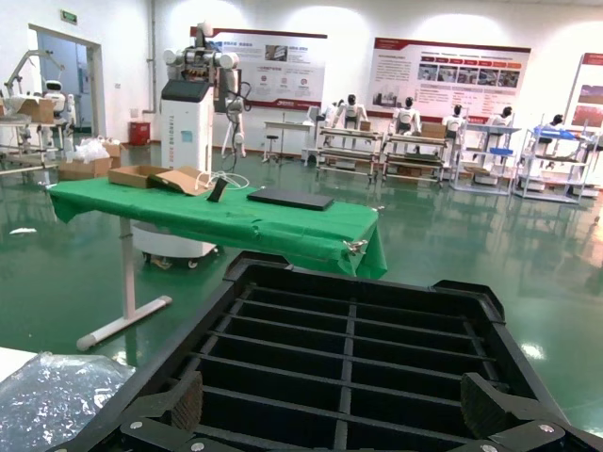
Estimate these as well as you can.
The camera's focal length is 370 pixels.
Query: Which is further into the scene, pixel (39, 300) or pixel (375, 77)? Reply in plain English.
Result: Pixel (375, 77) is more distant.
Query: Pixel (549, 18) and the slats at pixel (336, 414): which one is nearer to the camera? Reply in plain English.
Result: The slats at pixel (336, 414), it seems.
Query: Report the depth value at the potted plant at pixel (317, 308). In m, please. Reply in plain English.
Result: I don't see a potted plant.
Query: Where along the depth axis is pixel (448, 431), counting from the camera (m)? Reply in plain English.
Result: That's 0.3 meters.
